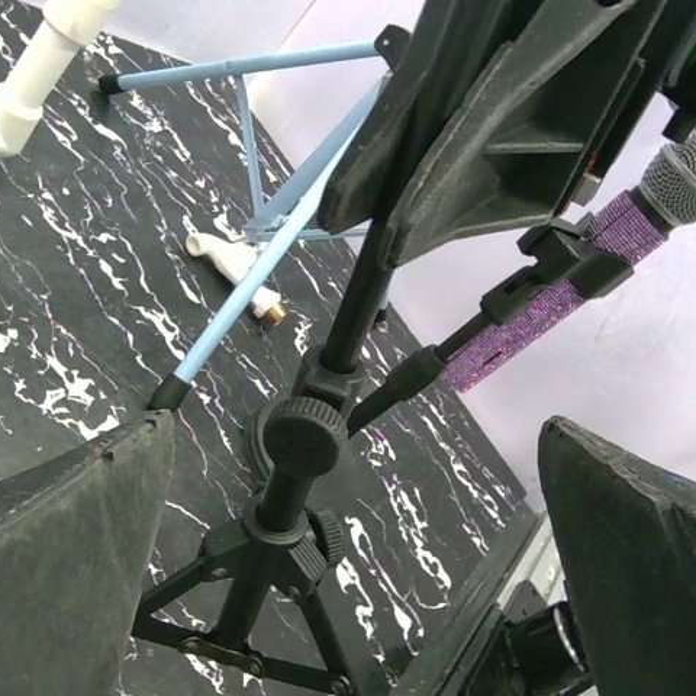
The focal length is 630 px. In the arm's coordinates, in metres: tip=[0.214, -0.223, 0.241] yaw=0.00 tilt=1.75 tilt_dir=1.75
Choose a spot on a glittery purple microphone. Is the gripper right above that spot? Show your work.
Glittery purple microphone: pixel (688, 187)
Where the gripper would land: left of the picture
Offset right in the picture ≈ 0.153 m
Offset up in the picture ≈ 0.230 m
Picture right, in the arm's axes = (cos(yaw), sin(yaw)) = (cos(0.00), sin(0.00)) = (1.000, 0.000)
Picture up, in the arm's axes = (-sin(yaw), cos(yaw)) = (0.000, 1.000)
Move = offset right × picture right + offset up × picture up = 0.153 × (1.000, 0.000) + 0.230 × (0.000, 1.000) = (0.153, 0.230) m
New position = tip + move = (0.214, -0.223) + (0.153, 0.230) = (0.367, 0.007) m
Length of the move = √(0.153² + 0.230²) = 0.276 m
Lined up (within 0.02 m)? 0.276 ≥ 0.02, so no
